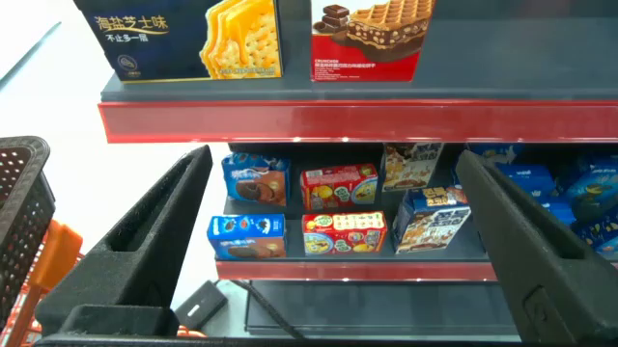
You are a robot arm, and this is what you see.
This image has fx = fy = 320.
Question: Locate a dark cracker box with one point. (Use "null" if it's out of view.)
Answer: (188, 39)

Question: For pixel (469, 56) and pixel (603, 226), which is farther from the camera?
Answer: Pixel (603, 226)

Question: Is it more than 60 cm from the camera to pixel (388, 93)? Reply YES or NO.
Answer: NO

